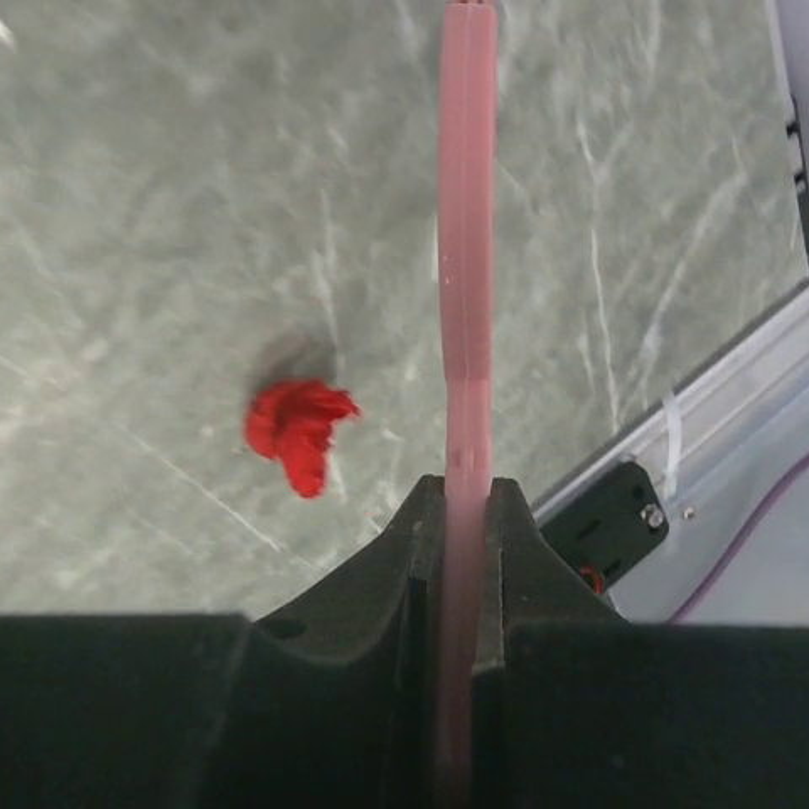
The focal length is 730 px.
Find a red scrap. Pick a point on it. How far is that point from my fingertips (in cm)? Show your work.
Where the fingertips would meet: at (470, 493), depth: about 14.9 cm
Red scrap: at (299, 408), depth: about 26.7 cm
Forward = object depth - fingertip depth = 26.7 - 14.9 = 11.8 cm
Right of the fingertips: about -6.7 cm
Down from the fingertips: about -1.6 cm
Total distance = sqrt(forward^2 + right^2 + down^2) = sqrt(11.8^2 + (-6.7)^2 + (-1.6)^2) = 13.7 cm
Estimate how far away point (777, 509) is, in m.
0.50
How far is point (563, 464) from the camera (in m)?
0.38
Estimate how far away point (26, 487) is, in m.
0.25
